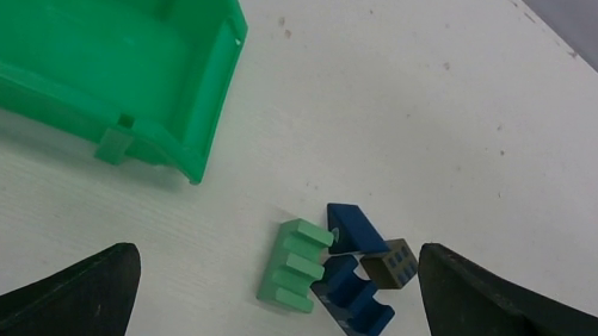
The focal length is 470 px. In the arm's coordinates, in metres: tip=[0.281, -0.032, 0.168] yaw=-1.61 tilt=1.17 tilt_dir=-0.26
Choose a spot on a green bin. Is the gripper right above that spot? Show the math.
Green bin: pixel (67, 41)
Spot straight below the gripper: (157, 302)
Error right in the image ≈ -0.072 m
Error up in the image ≈ 0.161 m
Image right, in the arm's axes = (cos(yaw), sin(yaw)) = (cos(-1.61), sin(-1.61)) = (-0.039, -0.999)
Image up, in the arm's axes = (-sin(yaw), cos(yaw)) = (0.999, -0.039)
Move = error right × image right + error up × image up = -0.072 × (-0.039, -0.999) + 0.161 × (0.999, -0.039) = (0.164, 0.066) m
New position = tip + move = (0.281, -0.032) + (0.164, 0.066) = (0.445, 0.034) m
Length of the move = √(0.164² + 0.066²) = 0.177 m
Lined up (within 0.02 m)? 0.177 ≥ 0.02, so no
